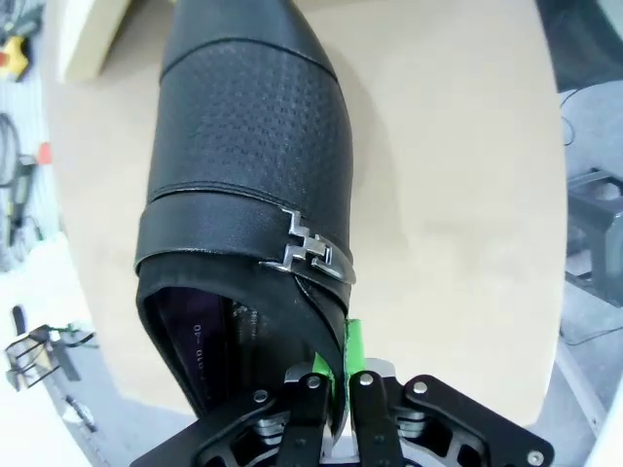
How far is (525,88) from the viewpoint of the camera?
23.2 centimetres

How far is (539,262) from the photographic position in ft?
0.873

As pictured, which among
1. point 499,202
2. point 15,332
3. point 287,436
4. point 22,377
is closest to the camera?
point 287,436

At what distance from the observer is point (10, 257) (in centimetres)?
67.4

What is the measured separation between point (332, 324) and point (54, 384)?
127.68 inches

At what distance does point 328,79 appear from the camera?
0.152 metres

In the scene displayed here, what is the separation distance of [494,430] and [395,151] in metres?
0.237

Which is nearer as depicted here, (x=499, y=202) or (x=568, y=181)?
(x=499, y=202)

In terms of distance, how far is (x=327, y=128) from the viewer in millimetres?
145

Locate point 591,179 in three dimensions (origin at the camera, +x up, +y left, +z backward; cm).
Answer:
(20.6, -91.8, -87.5)

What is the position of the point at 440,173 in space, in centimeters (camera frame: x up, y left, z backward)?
(5.7, -10.7, -27.3)

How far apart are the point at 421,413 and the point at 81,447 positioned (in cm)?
361.5

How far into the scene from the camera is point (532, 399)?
298 mm

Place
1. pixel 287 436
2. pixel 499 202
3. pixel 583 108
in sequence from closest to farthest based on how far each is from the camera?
pixel 287 436, pixel 499 202, pixel 583 108

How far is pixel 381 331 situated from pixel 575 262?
1099 mm

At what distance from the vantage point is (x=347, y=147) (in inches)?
6.24

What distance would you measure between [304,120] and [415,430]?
0.122m

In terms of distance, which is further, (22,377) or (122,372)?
(22,377)

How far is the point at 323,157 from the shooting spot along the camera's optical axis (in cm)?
14.1

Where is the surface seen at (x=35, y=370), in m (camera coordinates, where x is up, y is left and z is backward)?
(-0.999, 2.147, -2.027)

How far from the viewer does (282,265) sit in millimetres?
114

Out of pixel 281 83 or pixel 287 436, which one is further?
pixel 281 83
